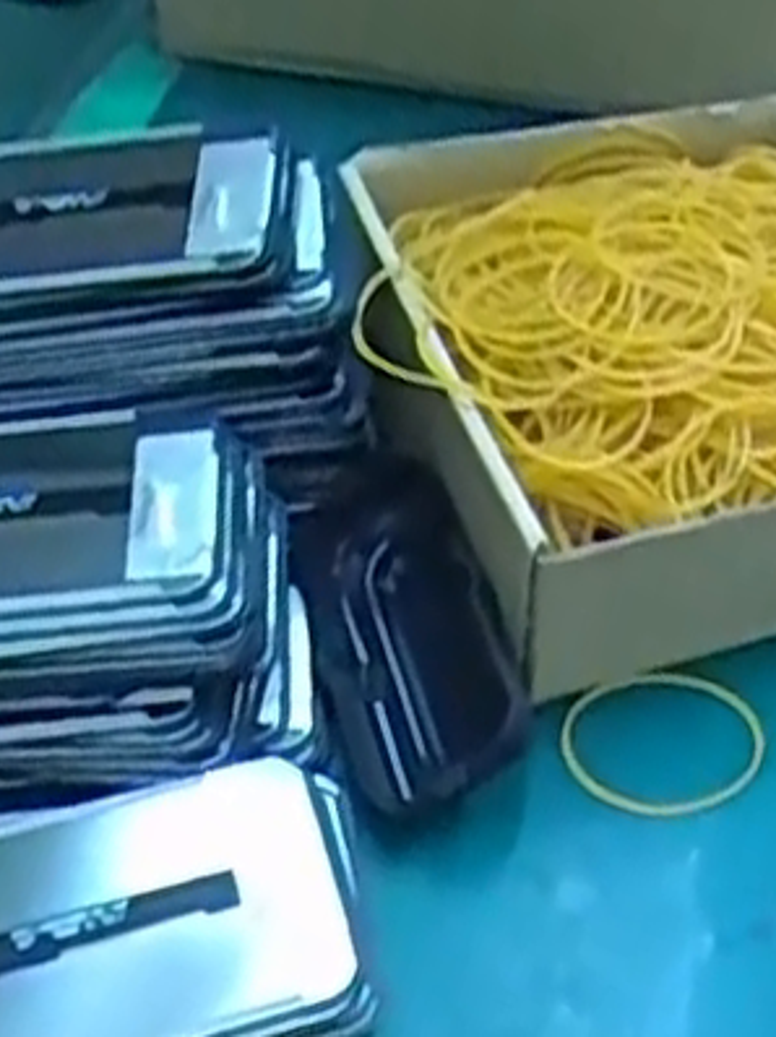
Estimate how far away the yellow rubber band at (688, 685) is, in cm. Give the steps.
Edges: (558, 746), (768, 746)
Actual size ≈ 6.1 cm
Size in the image = 768 − 558 = 210 px
Focal length ≈ 1650 px
Depth = focal length × actual size / size in the image = 1650 × 6.1 / 210 = 47.9 cm
